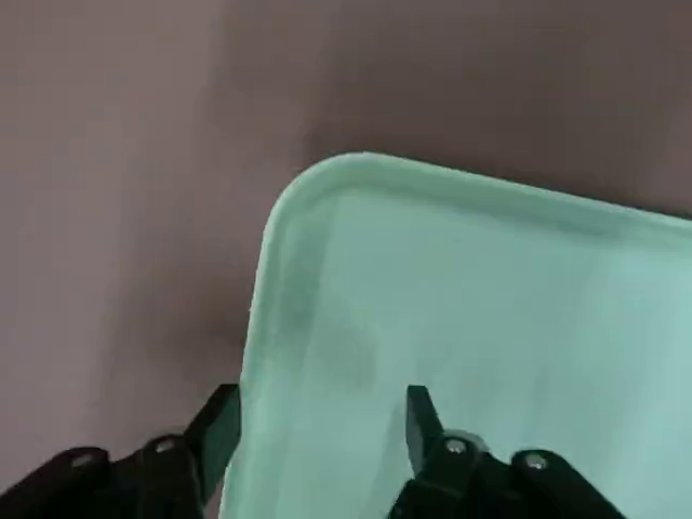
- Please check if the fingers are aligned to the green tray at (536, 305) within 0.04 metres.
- no
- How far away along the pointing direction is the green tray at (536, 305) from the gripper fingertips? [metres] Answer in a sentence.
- The forward offset of the green tray at (536, 305) from the gripper's fingertips along the tool axis is 0.015 metres.
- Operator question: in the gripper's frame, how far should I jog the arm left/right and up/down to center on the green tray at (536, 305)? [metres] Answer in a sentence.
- The alignment correction needed for the green tray at (536, 305) in the gripper's own frame is 0.083 metres to the right and 0.033 metres up.
